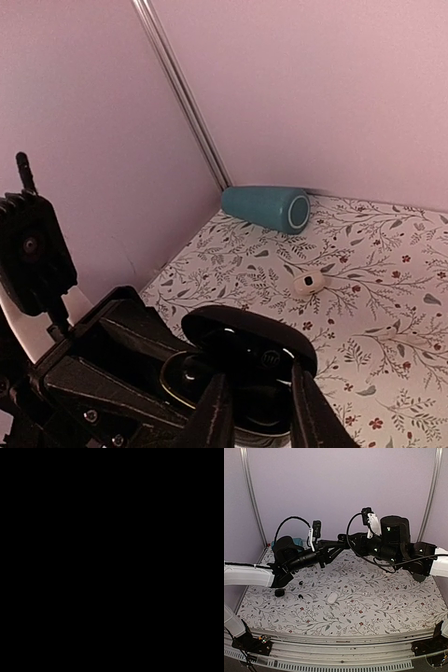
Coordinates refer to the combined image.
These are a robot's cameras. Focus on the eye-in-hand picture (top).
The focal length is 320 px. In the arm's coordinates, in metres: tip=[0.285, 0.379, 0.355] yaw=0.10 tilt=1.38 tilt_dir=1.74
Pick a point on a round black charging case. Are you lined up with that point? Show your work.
Round black charging case: pixel (248, 353)
Spot straight below the gripper: (271, 396)
Error right in the picture ≈ -0.005 m
Error up in the picture ≈ 0.016 m
Picture right, in the arm's axes = (cos(yaw), sin(yaw)) = (cos(0.10), sin(0.10)) = (0.995, 0.100)
Picture up, in the arm's axes = (-sin(yaw), cos(yaw)) = (-0.100, 0.995)
Move = error right × picture right + error up × picture up = -0.005 × (0.995, 0.100) + 0.016 × (-0.100, 0.995) = (-0.007, 0.015) m
New position = tip + move = (0.285, 0.379) + (-0.007, 0.015) = (0.278, 0.394) m
Length of the move = √((-0.007)² + 0.015²) = 0.017 m
Lined up (within 0.02 m)? 0.017 < 0.02, so yes
